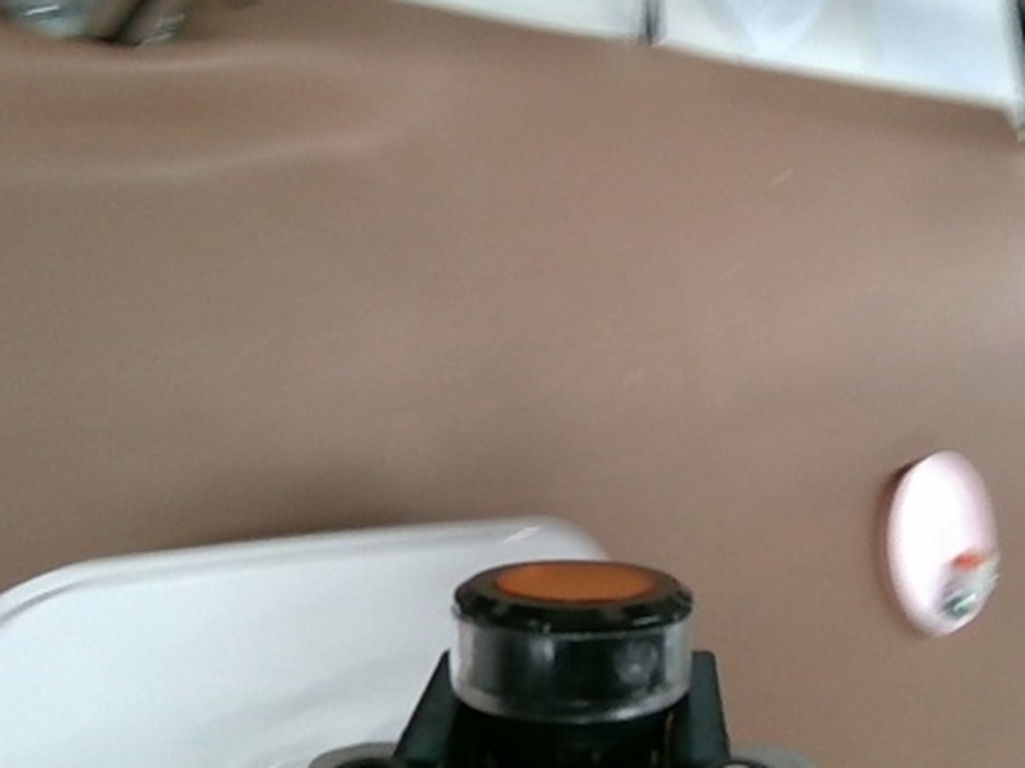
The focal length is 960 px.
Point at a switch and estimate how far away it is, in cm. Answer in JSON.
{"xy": [570, 685], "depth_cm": 12.4}
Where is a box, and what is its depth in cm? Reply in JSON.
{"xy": [132, 685], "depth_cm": 36.5}
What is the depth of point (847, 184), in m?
0.986
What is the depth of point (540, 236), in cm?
71.4
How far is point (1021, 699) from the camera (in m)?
1.080
